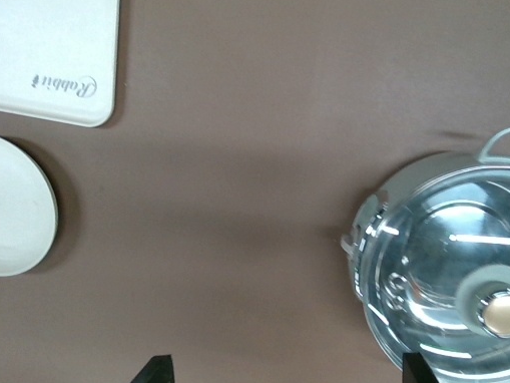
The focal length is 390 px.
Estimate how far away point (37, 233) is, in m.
0.54
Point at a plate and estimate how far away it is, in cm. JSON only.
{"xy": [23, 198], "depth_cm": 53.3}
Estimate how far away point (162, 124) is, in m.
0.50
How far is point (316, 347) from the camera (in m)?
0.55
